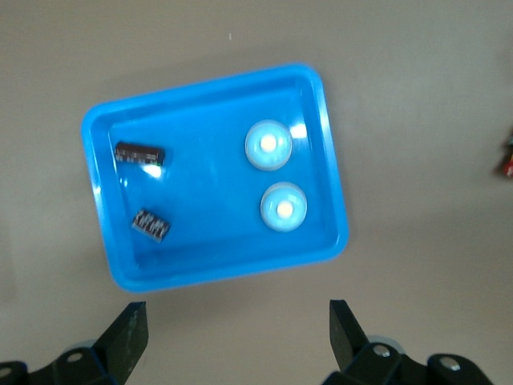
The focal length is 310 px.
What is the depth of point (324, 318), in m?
0.454
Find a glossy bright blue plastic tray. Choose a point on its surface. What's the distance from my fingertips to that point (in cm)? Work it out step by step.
Where the fingertips would meet: pixel (237, 306), depth: about 16.4 cm
Glossy bright blue plastic tray: pixel (207, 188), depth: about 44.7 cm
Ahead = object depth - fingertip depth = 44.7 - 16.4 = 28.3 cm
Right of the fingertips: about -6.3 cm
Down from the fingertips: about -6.7 cm
Total distance = sqrt(ahead^2 + right^2 + down^2) = sqrt(28.3^2 + (-6.3)^2 + (-6.7)^2) = 29.8 cm
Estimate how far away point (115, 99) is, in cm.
44.6
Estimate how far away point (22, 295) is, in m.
0.471
